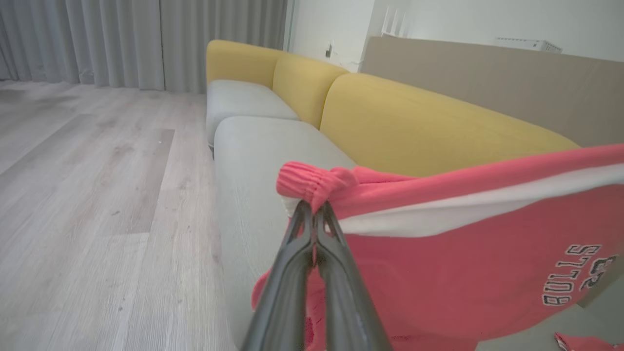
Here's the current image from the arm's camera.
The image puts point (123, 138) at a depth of 5.3 feet.
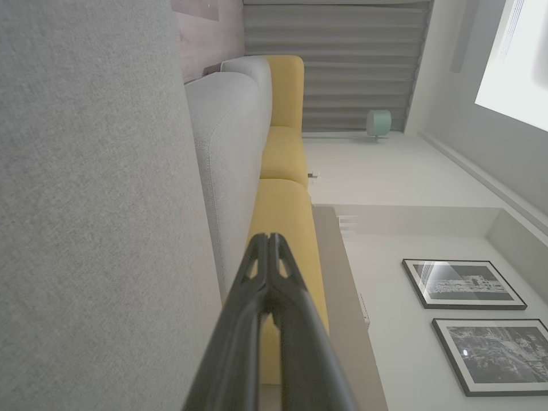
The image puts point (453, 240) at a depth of 7.4 feet.
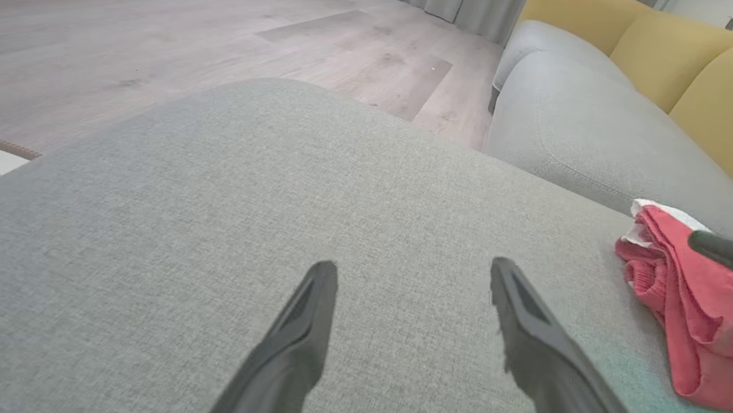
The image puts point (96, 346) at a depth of 0.6 feet.
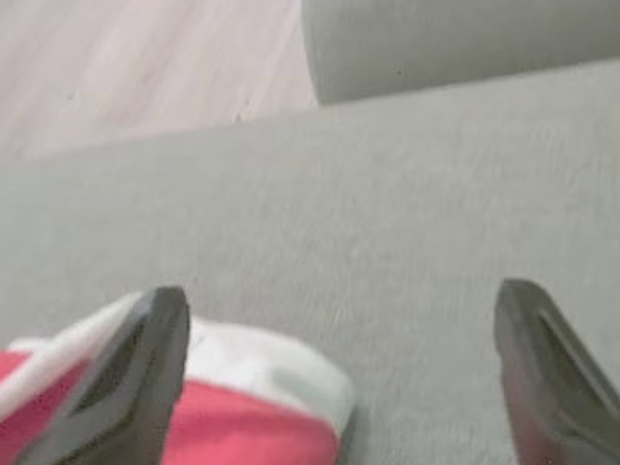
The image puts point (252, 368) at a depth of 0.7 feet.
